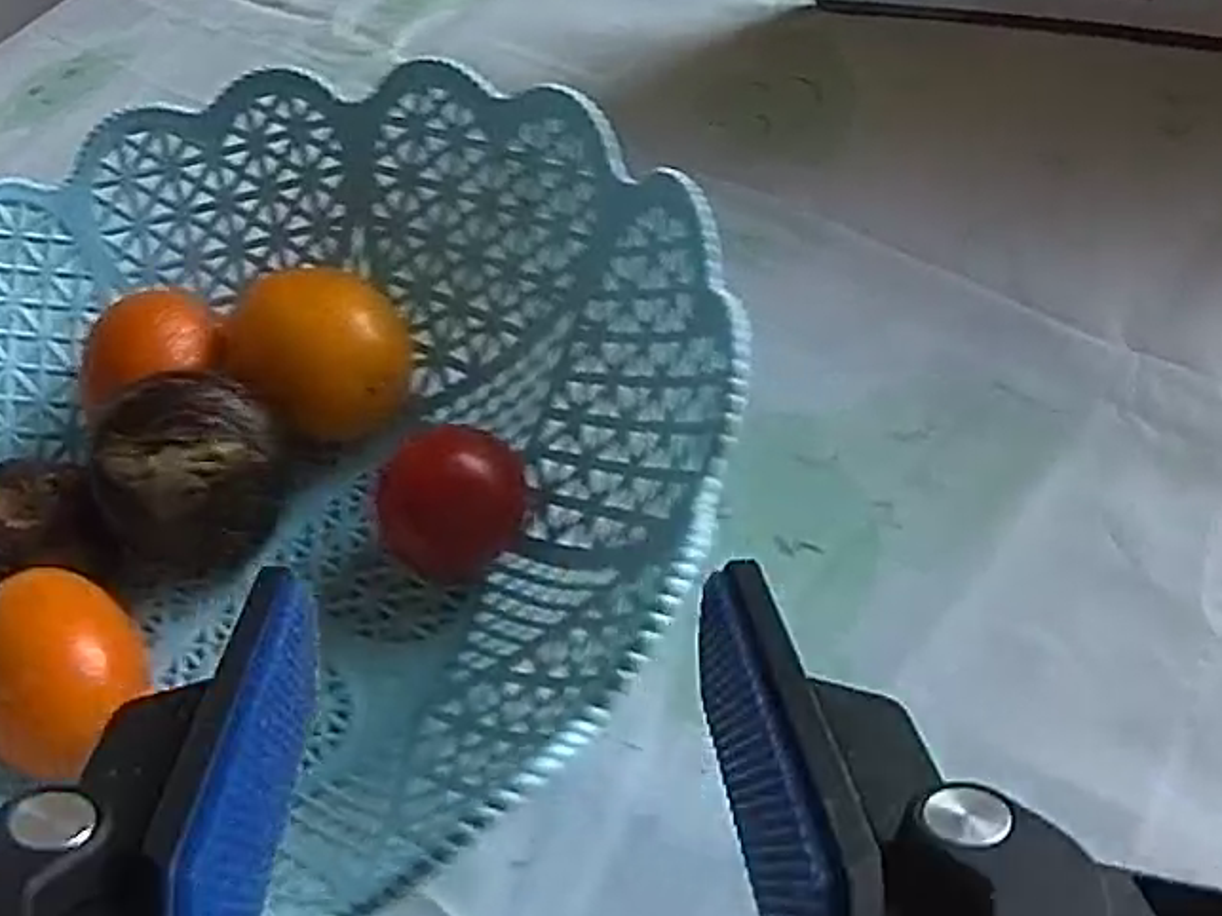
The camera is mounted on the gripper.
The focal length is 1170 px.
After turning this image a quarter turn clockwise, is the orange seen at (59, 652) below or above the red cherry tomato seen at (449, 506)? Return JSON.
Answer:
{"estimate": "above"}
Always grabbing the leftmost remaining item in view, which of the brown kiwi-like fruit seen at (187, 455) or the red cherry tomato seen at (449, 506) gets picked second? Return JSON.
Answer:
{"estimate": "the red cherry tomato"}
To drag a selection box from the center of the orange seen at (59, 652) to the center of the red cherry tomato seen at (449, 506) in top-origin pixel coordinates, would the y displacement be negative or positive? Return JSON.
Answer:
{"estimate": "negative"}
